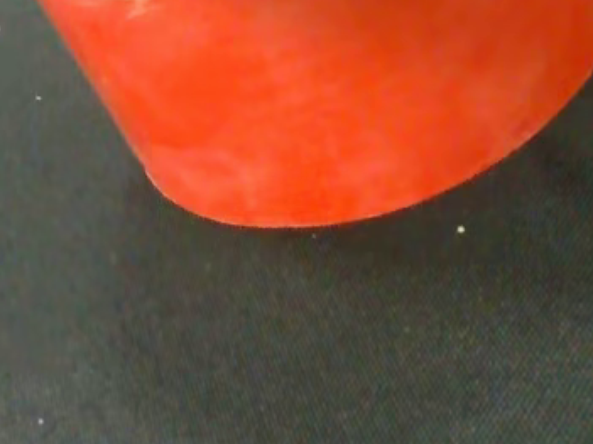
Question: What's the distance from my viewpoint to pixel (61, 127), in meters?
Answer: Depth: 0.220 meters.

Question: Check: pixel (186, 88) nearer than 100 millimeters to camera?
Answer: no

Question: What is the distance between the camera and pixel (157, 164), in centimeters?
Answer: It's about 17.9 centimeters away.

